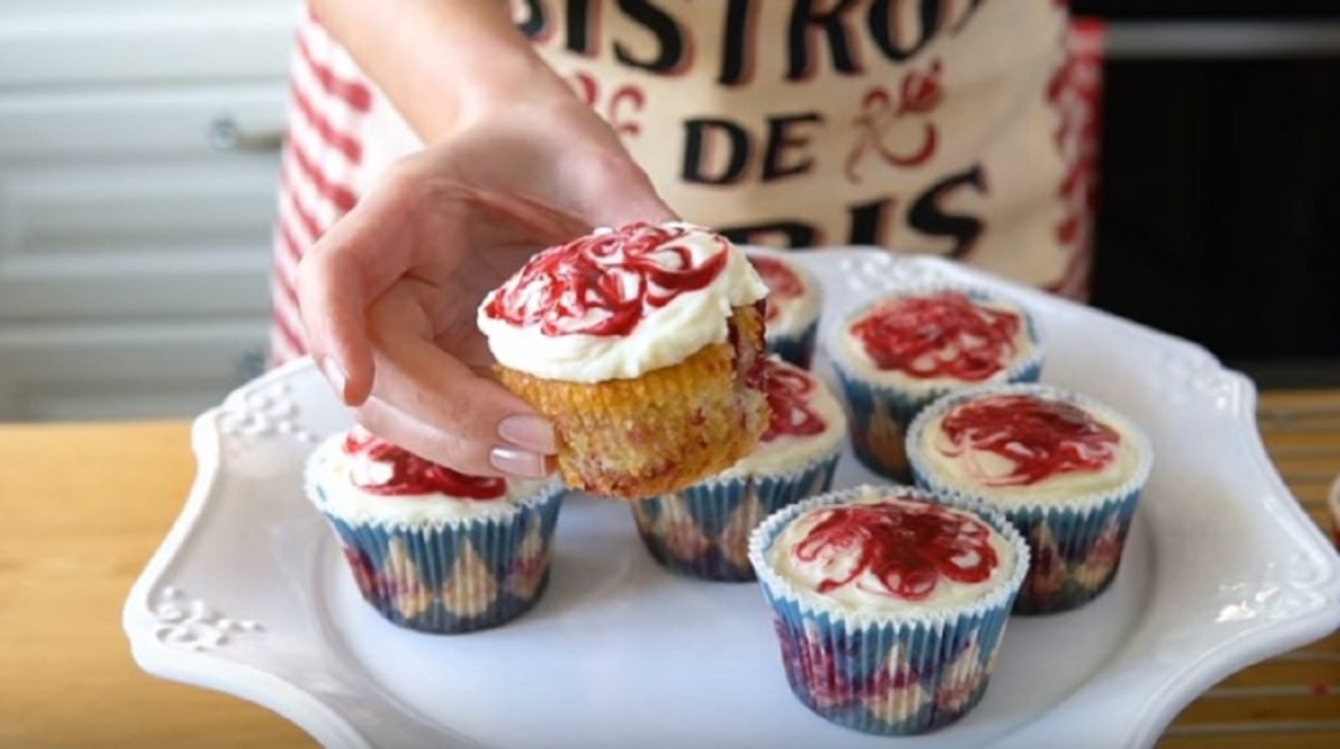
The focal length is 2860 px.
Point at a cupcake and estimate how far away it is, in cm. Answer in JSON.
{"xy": [636, 354], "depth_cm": 70.9}
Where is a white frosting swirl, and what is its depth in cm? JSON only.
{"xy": [652, 329], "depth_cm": 70.8}
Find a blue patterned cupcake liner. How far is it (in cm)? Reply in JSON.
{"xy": [886, 644], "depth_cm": 73.5}
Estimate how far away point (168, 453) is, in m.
0.852
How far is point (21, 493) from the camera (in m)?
0.829
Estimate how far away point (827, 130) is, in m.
0.937
